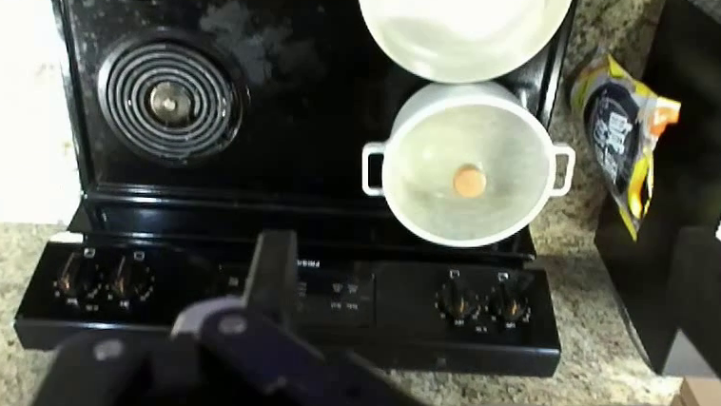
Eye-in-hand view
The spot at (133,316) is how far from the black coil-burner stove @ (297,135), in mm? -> ~371 millimetres
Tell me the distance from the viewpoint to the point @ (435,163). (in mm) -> ~1015 millimetres
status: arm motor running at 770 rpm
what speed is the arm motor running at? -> the arm motor is running at 770 rpm.
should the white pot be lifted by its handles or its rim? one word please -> handles
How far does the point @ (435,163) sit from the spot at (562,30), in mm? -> ~263 millimetres
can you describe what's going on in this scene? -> a black stove with a coil burner sits between speckled stone countertops, with white cookware on it. a yellow and black packet lies off to the side, and dark gripper parts show up blurry in front of the control panel.
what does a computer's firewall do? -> blocks unwanted network traffic
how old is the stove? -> can't tell from a photo
